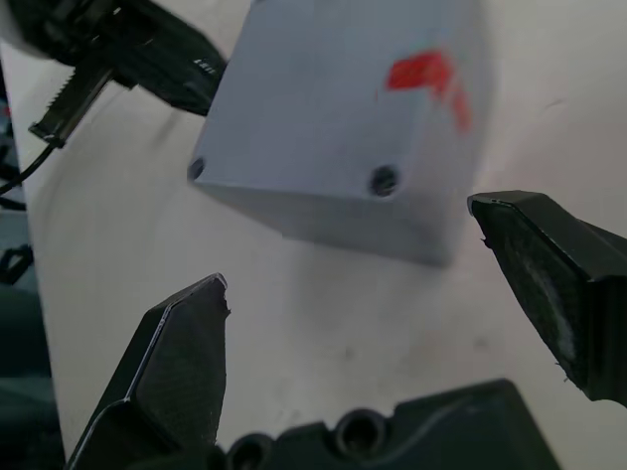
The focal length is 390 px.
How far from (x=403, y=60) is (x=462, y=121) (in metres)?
0.029

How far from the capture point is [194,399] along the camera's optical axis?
3.08 inches

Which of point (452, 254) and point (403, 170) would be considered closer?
point (403, 170)

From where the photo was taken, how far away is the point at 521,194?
0.286 ft

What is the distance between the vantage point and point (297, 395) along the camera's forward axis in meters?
0.127

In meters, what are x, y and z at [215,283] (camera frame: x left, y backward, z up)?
(0.028, -0.110, -0.014)

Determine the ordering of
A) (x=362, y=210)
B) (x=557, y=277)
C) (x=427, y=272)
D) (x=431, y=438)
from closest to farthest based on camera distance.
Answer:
(x=431, y=438), (x=557, y=277), (x=362, y=210), (x=427, y=272)

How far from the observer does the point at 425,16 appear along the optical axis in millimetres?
102

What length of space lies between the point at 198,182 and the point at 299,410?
7.8 centimetres

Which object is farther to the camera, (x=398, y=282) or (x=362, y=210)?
(x=398, y=282)

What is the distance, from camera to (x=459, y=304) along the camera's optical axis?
0.401 ft

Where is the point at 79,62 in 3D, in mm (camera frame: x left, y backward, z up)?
(105, -173, 77)

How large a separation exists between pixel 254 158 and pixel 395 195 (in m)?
0.043

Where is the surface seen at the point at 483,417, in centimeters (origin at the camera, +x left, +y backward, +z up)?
(-2.1, -4.9, -2.3)

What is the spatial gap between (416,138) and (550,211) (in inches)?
1.28

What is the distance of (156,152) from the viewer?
18.4 cm

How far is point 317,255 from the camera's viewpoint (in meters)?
0.150

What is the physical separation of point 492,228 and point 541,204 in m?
0.014

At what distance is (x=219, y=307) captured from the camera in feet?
0.349

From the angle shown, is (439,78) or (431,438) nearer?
(431,438)

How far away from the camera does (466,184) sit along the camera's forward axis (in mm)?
127

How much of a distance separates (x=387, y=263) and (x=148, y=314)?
82mm

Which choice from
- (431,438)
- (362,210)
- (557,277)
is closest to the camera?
(431,438)
